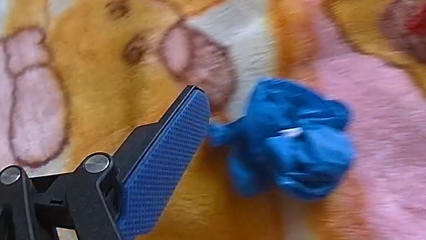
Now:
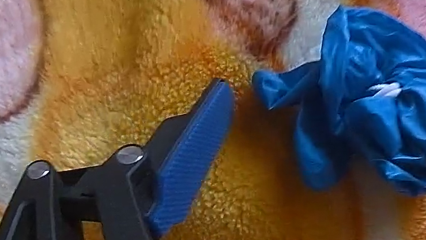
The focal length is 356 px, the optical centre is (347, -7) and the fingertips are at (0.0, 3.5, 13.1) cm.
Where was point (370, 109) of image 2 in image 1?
[275, 144]
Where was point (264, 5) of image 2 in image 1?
[214, 80]
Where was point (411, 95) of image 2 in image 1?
[305, 135]
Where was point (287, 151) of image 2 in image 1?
[226, 172]
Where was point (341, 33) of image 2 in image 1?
[259, 97]
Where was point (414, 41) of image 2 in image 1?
[313, 99]
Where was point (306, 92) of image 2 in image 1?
[237, 135]
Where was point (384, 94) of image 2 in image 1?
[288, 135]
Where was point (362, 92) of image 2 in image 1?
[273, 133]
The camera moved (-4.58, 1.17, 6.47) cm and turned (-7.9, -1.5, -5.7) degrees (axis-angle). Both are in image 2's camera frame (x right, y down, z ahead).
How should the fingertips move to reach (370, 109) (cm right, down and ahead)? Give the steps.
Same point in image 1: (275, 144)
Lens distortion: too large to triangulate
Depth by eye ≈ 10.3 cm
Right of the camera = (x − centre x) × depth ÷ focal length = (370 − 347) × 10.3 ÷ 356 = 0.7 cm
Down from the camera = (y − centre y) × depth ÷ focal length = (109 − (-7)) × 10.3 ÷ 356 = 3.4 cm
Offset = (right, down, depth) − fingertips = (0.7, 3.4, 10.3) − (0.0, 3.5, 13.1) = (0.7, -0.1, -2.8) cm
Would the fingertips close on that exact spot? maybe
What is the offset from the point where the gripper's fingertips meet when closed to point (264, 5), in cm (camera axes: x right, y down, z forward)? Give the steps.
Same point in image 1: (214, 80)
Lens distortion: too large to triangulate
Depth by eye ≈ 14.7 cm
Right of the camera = (x − centre x) × depth ÷ focal length = (264 − 347) × 14.7 ÷ 356 = -3.4 cm
Down from the camera = (y − centre y) × depth ÷ focal length = (5 − (-7)) × 14.7 ÷ 356 = 0.5 cm
Offset = (right, down, depth) − fingertips = (-3.4, 0.5, 14.7) − (0.0, 3.5, 13.1) = (-3.4, -3.0, 1.6) cm
Would the fingertips close on that exact spot? no
